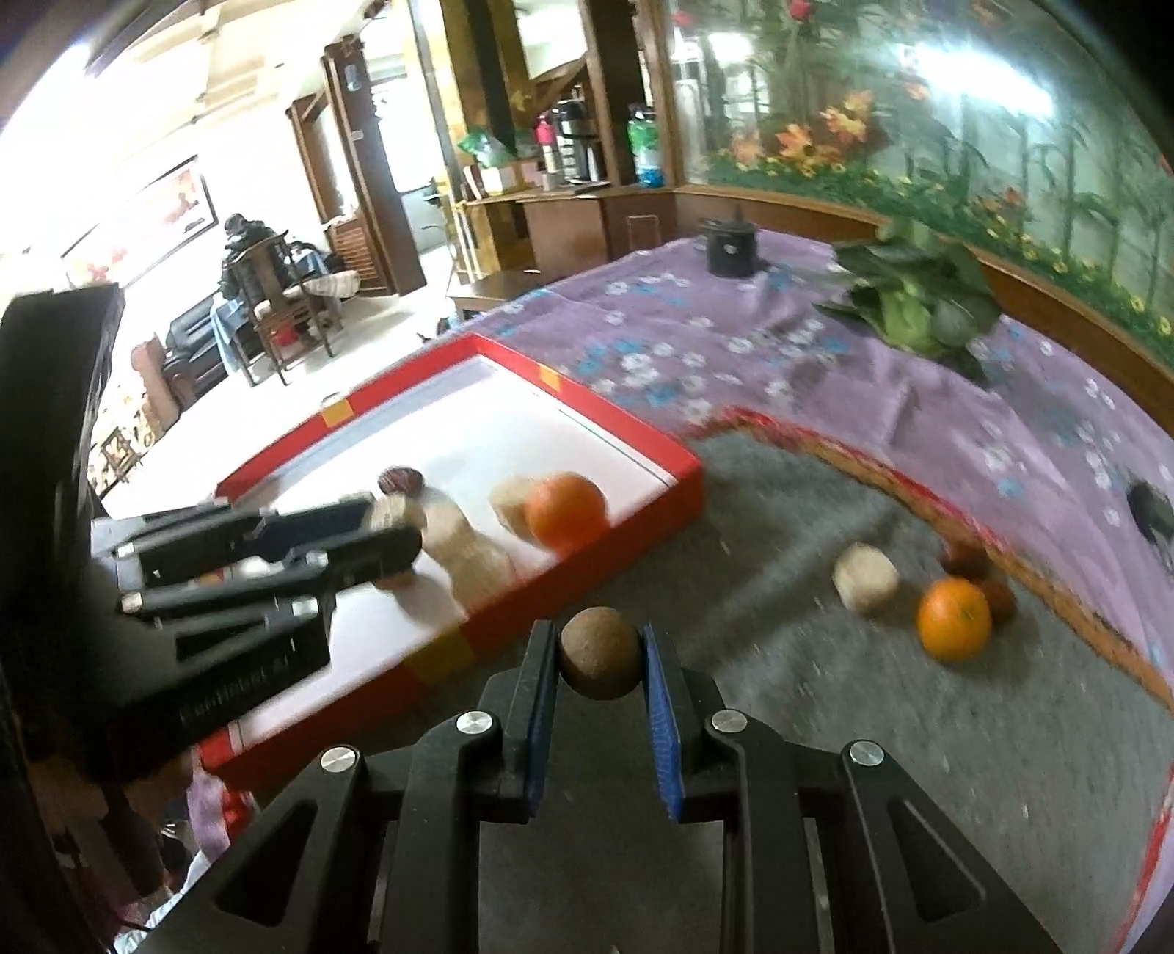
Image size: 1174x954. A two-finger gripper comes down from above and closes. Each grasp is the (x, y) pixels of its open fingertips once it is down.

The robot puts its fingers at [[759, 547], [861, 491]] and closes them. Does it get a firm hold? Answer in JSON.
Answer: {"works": false, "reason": "misses"}

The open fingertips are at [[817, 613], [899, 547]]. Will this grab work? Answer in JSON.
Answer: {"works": true}

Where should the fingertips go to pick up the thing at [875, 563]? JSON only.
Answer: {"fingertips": [[809, 623], [906, 542]]}

